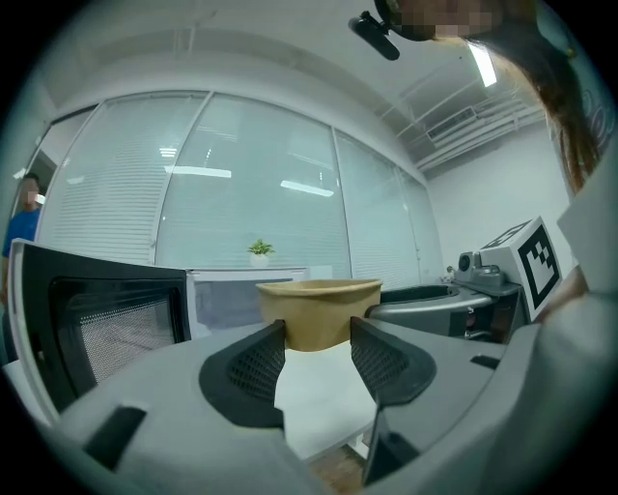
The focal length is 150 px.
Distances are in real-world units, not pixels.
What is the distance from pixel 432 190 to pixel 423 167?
0.465 meters

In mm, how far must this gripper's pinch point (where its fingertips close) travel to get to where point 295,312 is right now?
27

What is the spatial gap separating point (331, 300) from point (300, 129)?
132.0cm

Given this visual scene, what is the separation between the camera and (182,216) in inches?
20.87

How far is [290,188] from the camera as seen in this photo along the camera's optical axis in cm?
83.1

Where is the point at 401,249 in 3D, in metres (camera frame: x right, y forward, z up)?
(0.855, 1.303, -0.020)

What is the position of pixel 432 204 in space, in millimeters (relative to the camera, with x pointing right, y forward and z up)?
(2165, 2182, 795)

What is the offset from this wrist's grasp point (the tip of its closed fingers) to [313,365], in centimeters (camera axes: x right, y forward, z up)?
(-0.9, 18.8, -23.4)

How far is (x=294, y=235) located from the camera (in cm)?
79.1

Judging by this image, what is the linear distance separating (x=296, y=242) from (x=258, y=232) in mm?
211

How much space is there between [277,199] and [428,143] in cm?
310.4

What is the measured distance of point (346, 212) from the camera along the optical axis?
1.009m

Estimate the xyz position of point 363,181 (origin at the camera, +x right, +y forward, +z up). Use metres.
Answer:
(0.445, 1.201, 0.596)

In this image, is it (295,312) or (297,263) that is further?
(297,263)

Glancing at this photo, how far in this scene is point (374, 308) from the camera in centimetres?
10.4

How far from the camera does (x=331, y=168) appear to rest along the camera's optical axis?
3.389ft

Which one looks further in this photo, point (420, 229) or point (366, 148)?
point (420, 229)

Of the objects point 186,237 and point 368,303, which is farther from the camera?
point 186,237

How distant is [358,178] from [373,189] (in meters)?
0.189

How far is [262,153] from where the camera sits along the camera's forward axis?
779 millimetres

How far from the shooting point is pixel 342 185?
1.046 m

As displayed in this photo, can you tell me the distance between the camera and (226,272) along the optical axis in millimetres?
346

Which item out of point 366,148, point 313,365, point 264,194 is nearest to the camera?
point 313,365

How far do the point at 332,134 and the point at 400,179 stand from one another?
1.088 metres

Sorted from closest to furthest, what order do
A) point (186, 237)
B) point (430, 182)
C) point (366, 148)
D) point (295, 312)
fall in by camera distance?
point (295, 312), point (186, 237), point (366, 148), point (430, 182)

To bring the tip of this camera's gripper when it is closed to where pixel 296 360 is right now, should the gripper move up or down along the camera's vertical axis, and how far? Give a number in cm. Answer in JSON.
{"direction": "down", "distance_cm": 24.1}

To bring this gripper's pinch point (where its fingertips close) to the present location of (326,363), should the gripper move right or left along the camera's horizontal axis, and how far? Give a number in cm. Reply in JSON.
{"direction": "right", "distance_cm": 2.5}
